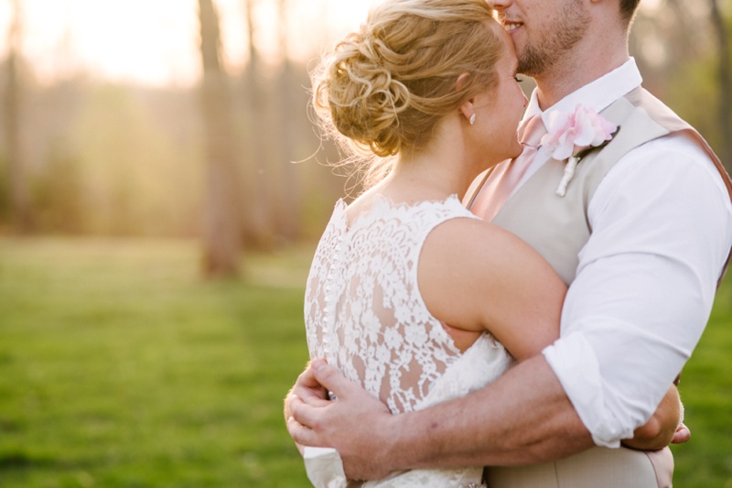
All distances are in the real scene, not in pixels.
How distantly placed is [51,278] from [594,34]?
15477 millimetres

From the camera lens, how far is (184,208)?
110ft

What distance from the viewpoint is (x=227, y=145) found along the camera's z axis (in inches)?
658

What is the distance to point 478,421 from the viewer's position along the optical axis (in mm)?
2072

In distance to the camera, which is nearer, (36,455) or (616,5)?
(616,5)

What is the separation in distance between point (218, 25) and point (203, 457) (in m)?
11.6

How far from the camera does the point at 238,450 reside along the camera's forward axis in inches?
256

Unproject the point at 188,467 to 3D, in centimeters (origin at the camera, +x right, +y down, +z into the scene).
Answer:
(-129, 162, 612)

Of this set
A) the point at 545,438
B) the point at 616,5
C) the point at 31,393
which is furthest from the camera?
the point at 31,393

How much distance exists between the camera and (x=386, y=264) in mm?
2230

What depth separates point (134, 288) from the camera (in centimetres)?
1539

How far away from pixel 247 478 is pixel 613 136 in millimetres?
4397

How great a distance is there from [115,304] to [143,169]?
2121cm

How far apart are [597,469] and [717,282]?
23.7 inches

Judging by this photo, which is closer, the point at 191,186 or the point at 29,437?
the point at 29,437

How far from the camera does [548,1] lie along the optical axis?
8.89ft

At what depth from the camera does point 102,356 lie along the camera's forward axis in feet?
31.8

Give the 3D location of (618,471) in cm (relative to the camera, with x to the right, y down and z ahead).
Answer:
(68, 61, 228)

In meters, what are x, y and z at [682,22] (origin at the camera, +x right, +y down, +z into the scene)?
(6.11, -4.28, 16.28)

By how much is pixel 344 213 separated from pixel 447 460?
820 mm

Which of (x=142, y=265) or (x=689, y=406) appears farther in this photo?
(x=142, y=265)

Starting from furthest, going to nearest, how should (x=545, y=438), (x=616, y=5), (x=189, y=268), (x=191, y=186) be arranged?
(x=191, y=186) → (x=189, y=268) → (x=616, y=5) → (x=545, y=438)

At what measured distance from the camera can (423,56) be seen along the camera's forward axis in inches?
89.1
